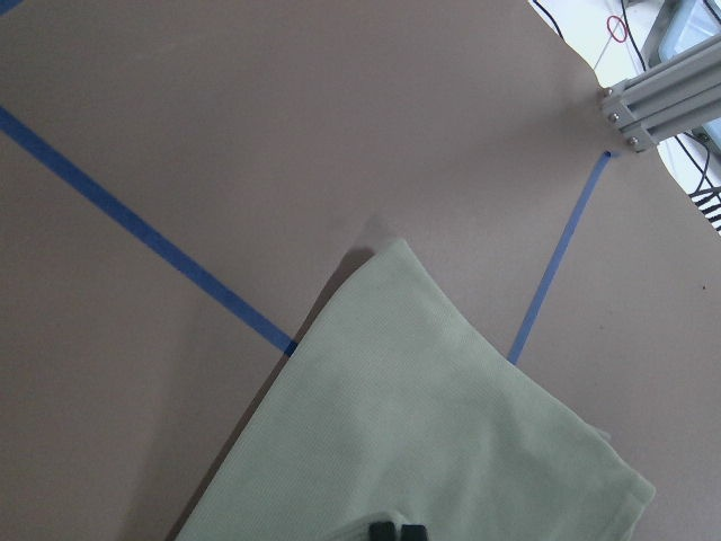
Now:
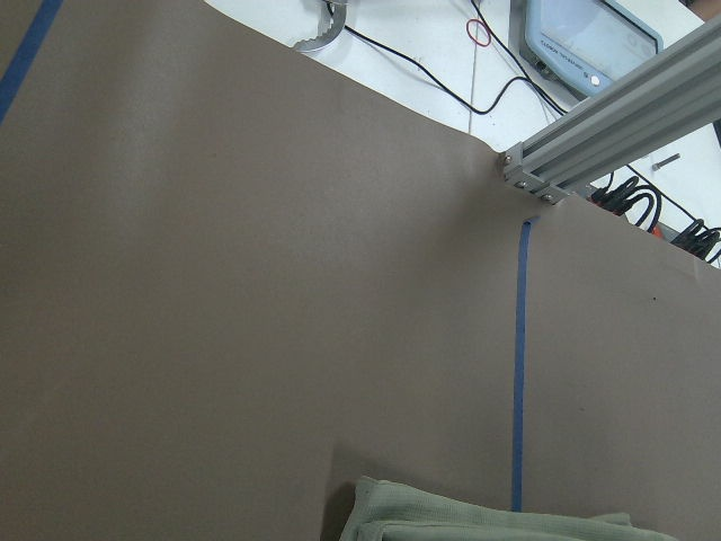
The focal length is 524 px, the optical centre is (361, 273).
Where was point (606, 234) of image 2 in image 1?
[677, 204]
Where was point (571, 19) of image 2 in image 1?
hidden
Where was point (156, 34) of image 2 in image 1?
out of view
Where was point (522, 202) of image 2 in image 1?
[609, 134]
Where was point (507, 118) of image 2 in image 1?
hidden
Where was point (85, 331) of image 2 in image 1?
out of view
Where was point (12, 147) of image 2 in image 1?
out of view
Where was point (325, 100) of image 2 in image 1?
out of view
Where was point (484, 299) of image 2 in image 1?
[544, 184]
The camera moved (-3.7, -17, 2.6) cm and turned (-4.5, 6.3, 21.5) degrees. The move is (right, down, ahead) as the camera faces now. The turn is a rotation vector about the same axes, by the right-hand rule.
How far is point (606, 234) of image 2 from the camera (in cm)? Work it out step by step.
Same point in image 1: (677, 204)
Lens distortion: small
Without the rotation = (677, 204) rotated by (4.5, -6.3, -21.5) degrees = (558, 70)
Disparity in y = 70 - 234 = -164 px
Pixels from centre = 70 - 273 = -203 px
Depth = (focal length * move down - pixels from centre * move ahead) / disparity = (524 * (-17) - (-203) * 2.6) / (-164) = (-8908 - (-527.8)) / (-164) = -8380.2 / (-164) = 51.1 cm
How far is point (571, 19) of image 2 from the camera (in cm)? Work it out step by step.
Same point in image 1: hidden, so can't triangulate
Depth: about 76.5 cm
